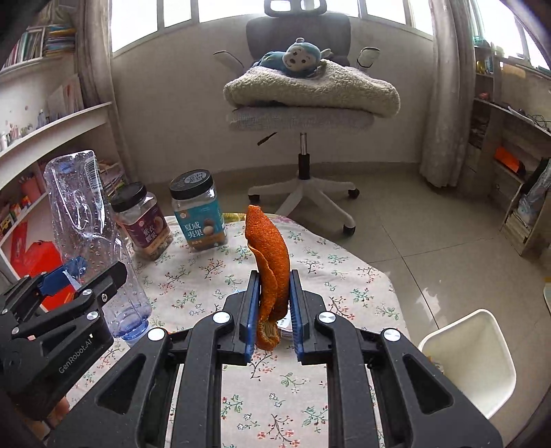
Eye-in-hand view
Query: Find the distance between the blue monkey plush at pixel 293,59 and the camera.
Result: 19.6 in
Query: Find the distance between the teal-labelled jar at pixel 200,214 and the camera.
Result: 16.0 in
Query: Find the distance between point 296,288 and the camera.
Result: 3.8 in
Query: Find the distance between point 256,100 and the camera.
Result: 22.5 in
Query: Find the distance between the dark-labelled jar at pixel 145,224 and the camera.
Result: 15.8 in
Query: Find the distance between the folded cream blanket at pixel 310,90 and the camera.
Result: 19.6 in
